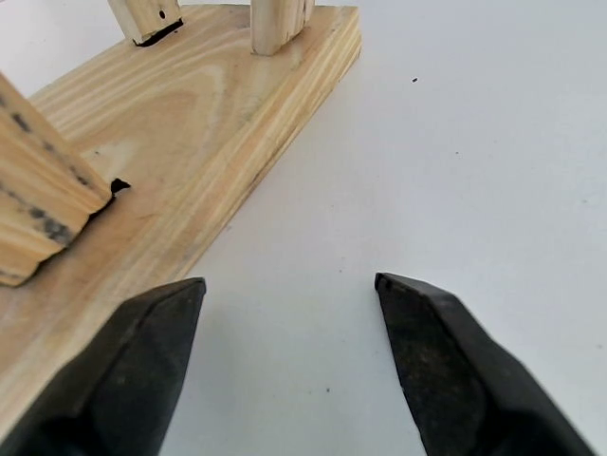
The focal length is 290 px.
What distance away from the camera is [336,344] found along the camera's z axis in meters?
0.10

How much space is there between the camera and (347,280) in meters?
0.11

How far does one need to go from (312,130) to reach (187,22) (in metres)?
0.15

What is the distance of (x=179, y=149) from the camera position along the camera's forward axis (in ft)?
0.42

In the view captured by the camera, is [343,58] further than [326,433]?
Yes

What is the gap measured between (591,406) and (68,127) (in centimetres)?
25.3

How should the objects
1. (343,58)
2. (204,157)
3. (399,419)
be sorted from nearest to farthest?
(399,419)
(204,157)
(343,58)

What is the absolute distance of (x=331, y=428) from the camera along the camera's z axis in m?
0.08

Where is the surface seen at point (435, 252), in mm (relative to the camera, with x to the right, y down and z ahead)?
(51, 0, 106)

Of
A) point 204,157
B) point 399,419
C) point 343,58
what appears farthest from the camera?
point 343,58

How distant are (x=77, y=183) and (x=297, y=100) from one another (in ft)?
0.34

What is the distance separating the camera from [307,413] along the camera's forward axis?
87mm

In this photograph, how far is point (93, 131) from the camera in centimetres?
15.4

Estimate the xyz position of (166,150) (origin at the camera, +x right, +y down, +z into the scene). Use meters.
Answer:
(-0.059, -0.046, 0.129)

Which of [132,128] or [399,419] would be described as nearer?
[399,419]

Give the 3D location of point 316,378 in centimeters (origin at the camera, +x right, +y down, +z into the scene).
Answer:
(0.6, 4.0, 9.1)

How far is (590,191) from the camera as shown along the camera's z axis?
110 millimetres

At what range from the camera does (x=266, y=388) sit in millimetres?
92

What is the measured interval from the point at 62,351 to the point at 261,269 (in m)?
0.07

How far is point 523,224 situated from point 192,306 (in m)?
0.12

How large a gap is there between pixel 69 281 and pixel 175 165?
0.193ft

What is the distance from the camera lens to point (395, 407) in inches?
3.31
